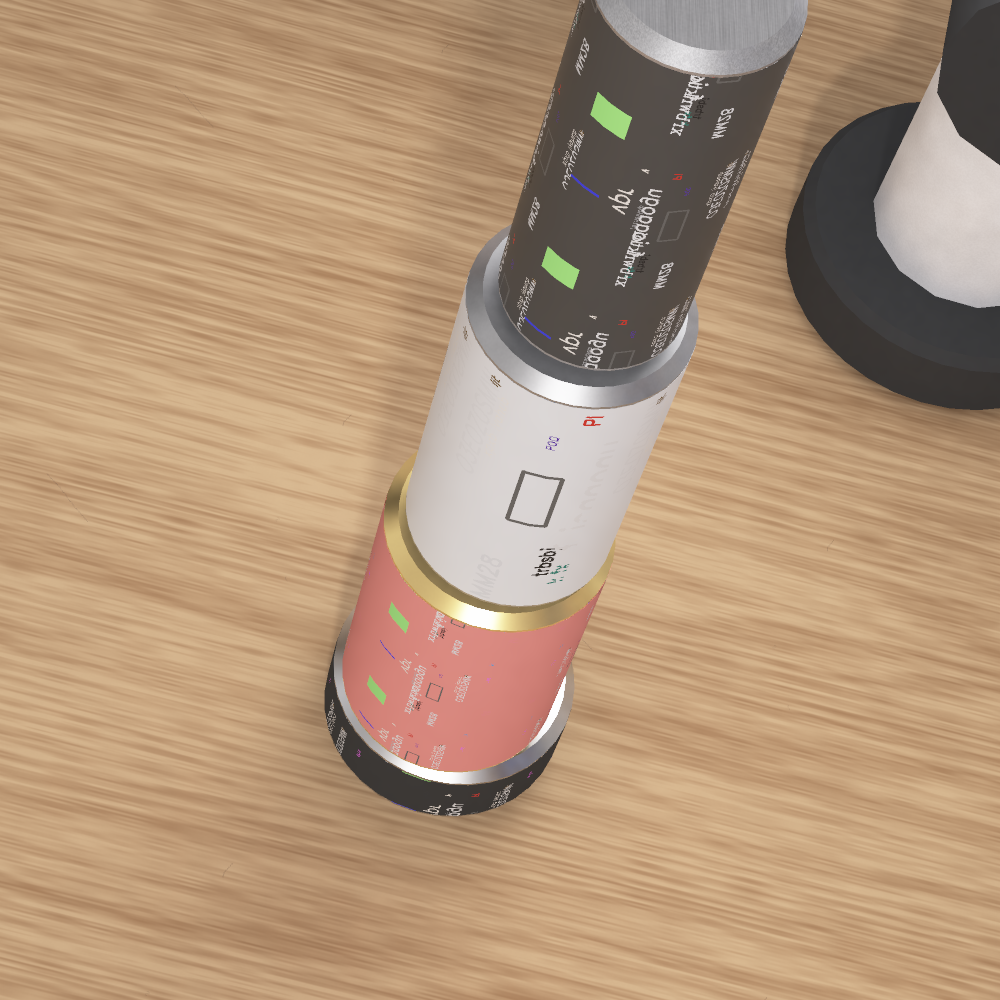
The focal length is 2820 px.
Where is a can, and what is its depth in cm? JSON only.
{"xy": [639, 170], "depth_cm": 68.9}
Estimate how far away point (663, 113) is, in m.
0.670
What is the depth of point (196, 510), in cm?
103.2
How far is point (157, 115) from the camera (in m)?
1.122
